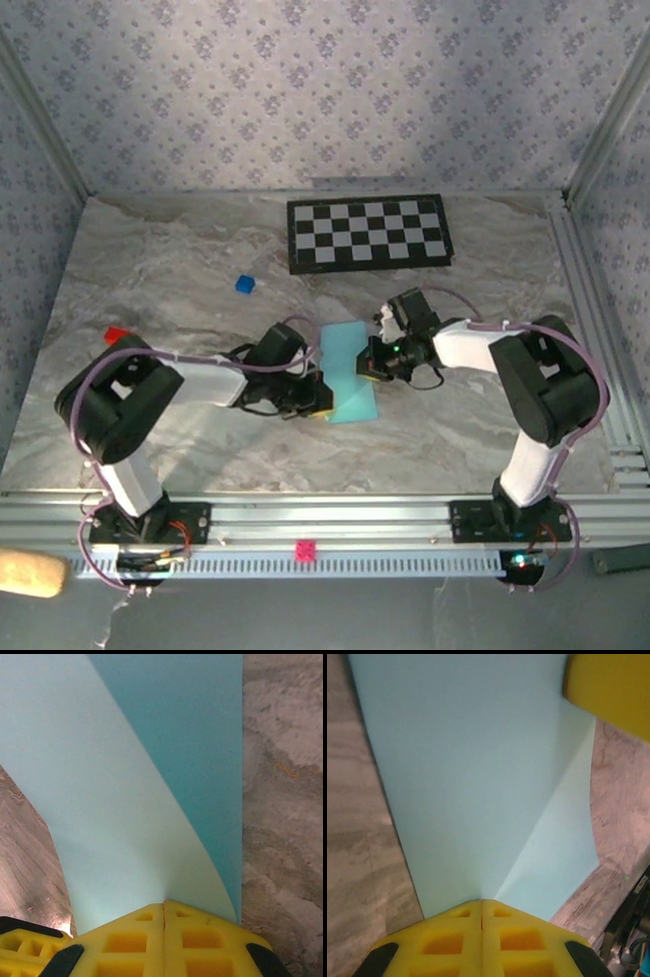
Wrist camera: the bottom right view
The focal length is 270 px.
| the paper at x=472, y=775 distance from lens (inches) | 2.8 |
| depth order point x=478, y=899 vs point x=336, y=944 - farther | point x=478, y=899 |
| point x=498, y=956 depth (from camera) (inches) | 2.3 |
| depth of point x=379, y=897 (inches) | 2.4 |
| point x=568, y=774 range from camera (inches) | 4.5 |
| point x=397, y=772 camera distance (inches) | 2.1 |
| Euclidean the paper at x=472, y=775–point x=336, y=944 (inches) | 2.0 |
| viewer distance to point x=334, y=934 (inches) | 2.2 |
